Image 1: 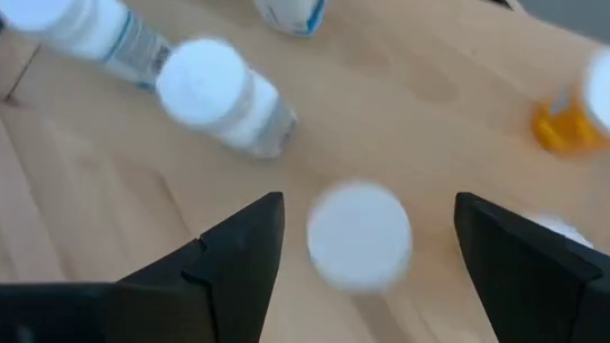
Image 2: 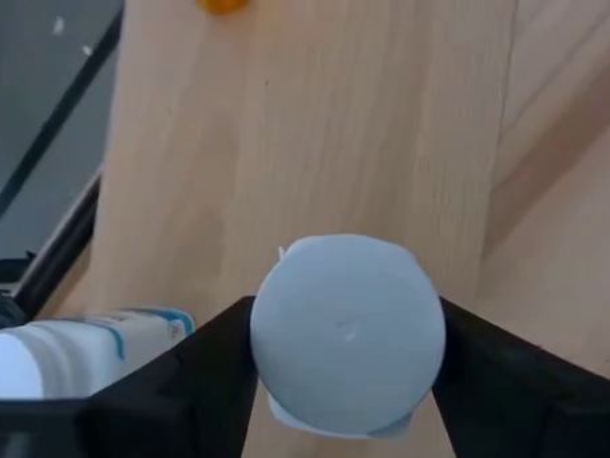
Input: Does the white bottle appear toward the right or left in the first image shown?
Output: left
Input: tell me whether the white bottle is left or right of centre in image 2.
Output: left
